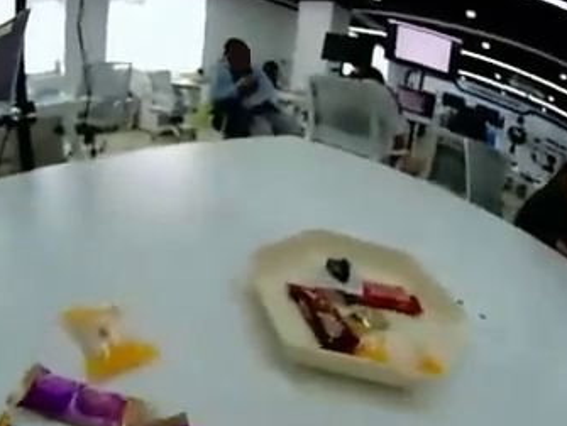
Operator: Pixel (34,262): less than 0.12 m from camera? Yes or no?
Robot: no
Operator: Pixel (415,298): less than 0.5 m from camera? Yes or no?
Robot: yes
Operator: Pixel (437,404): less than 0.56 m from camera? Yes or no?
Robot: yes
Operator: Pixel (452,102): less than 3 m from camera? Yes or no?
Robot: no
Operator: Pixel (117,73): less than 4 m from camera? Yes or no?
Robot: yes
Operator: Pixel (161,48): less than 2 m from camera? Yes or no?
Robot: no
